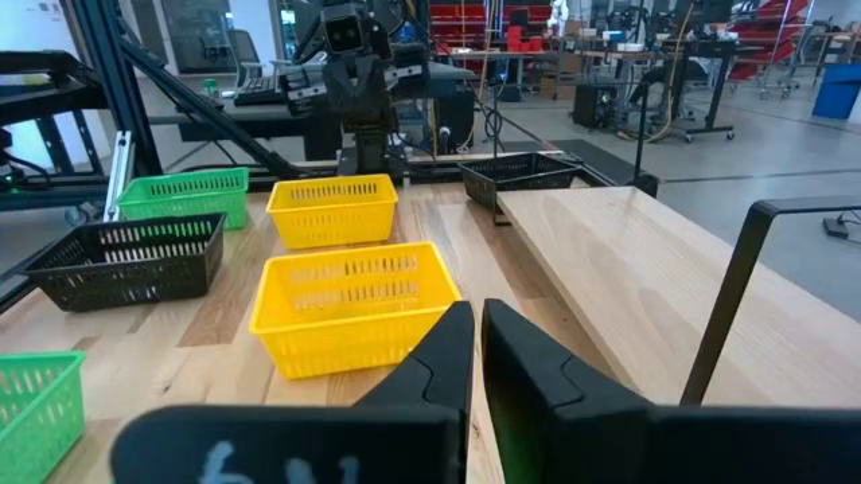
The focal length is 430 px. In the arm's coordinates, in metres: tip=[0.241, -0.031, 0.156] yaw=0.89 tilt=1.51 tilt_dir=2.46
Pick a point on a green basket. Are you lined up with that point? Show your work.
Green basket: pixel (41, 377)
Going straight down, the gripper lands: below the picture
Gap right in the picture ~ -0.277 m
Gap up in the picture ~ 0.132 m
Picture right, in the arm's axes = (cos(yaw), sin(yaw)) = (cos(0.89), sin(0.89)) = (0.629, 0.777)
Picture up, in the arm's axes = (-sin(yaw), cos(yaw)) = (-0.777, 0.629)
Move = gap right * picture right + gap up * picture up = -0.277 * (0.629, 0.777) + 0.132 * (-0.777, 0.629) = (-0.277, -0.132) m
New position = tip + move = (0.241, -0.031) + (-0.277, -0.132) = (-0.036, -0.163) m
Distance to move = sqrt((-0.277)**2 + (-0.132)**2) = 0.307 m
Lined up (within 0.02 m)? 0.307 >= 0.02, so no
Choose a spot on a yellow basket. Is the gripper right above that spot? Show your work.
Yellow basket: pixel (351, 304)
Going straight down, the gripper lands: below the picture
Gap right in the picture ~ -0.097 m
Gap up in the picture ~ 0.270 m
Picture right, in the arm's axes = (cos(yaw), sin(yaw)) = (cos(0.89), sin(0.89)) = (0.629, 0.777)
Picture up, in the arm's axes = (-sin(yaw), cos(yaw)) = (-0.777, 0.629)
Move = gap right * picture right + gap up * picture up = -0.097 * (0.629, 0.777) + 0.270 * (-0.777, 0.629) = (-0.271, 0.094) m
New position = tip + move = (0.241, -0.031) + (-0.271, 0.094) = (-0.030, 0.063) m
Distance to move = sqrt((-0.271)**2 + 0.094**2) = 0.287 m
Lined up (within 0.02 m)? 0.287 >= 0.02, so no
